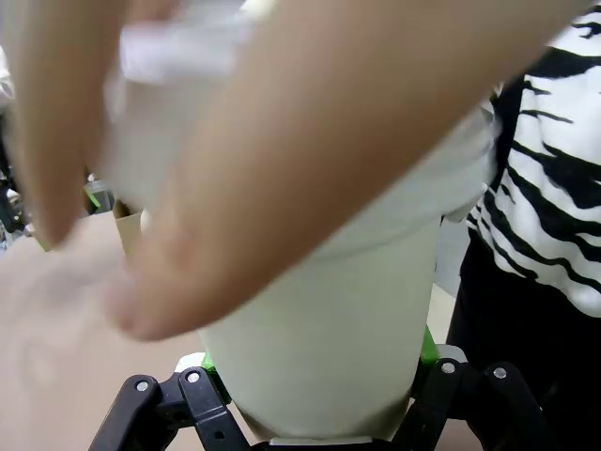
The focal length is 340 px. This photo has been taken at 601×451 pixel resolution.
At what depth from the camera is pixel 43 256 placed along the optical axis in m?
0.515

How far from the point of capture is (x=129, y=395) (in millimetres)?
85

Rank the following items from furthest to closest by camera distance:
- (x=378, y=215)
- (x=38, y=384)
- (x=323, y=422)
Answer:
(x=38, y=384), (x=323, y=422), (x=378, y=215)

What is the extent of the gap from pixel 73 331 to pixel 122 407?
0.326 meters

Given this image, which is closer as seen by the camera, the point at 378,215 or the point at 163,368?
the point at 378,215

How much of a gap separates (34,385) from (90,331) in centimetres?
9.8

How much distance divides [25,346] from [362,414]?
15.80 inches

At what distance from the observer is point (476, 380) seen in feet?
0.290

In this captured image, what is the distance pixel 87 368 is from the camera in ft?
0.878

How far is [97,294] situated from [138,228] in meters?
0.111

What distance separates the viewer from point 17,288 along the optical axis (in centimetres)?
40.7

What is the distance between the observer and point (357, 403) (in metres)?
0.084

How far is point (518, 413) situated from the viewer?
0.223 feet

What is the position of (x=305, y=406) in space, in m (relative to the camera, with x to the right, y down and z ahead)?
(0.001, 0.046, 0.083)

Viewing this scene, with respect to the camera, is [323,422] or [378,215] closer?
[378,215]

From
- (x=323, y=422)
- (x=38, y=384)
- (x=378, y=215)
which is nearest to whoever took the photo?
(x=378, y=215)

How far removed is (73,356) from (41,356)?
0.152 feet

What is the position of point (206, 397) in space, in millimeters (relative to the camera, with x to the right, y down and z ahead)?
(-27, 47, 87)

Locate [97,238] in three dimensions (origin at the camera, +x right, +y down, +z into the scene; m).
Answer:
(-0.389, 0.010, 0.573)

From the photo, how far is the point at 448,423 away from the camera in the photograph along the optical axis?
0.654ft

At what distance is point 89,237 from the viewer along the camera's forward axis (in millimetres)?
583

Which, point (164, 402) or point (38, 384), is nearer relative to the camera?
point (164, 402)

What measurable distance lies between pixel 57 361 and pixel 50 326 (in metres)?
0.077
